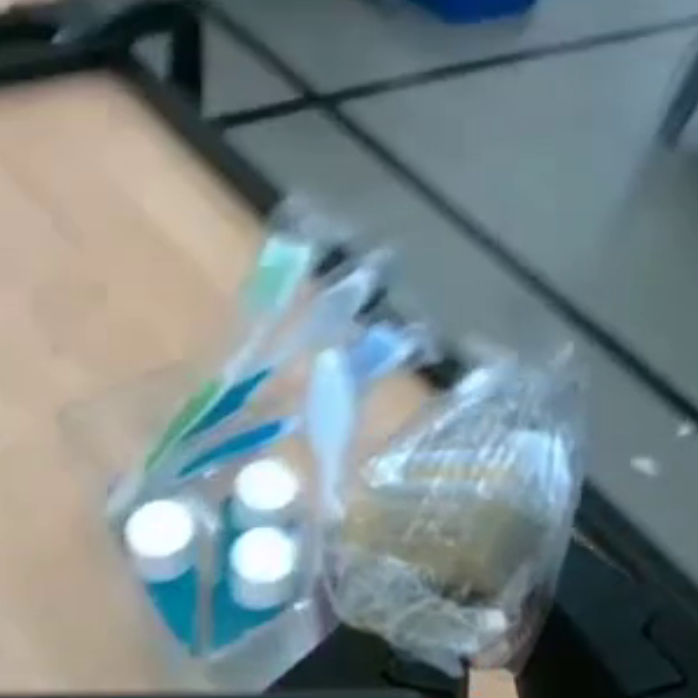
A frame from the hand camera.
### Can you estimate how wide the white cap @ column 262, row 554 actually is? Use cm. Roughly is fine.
About 2 cm

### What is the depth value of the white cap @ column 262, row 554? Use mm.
About 265 mm

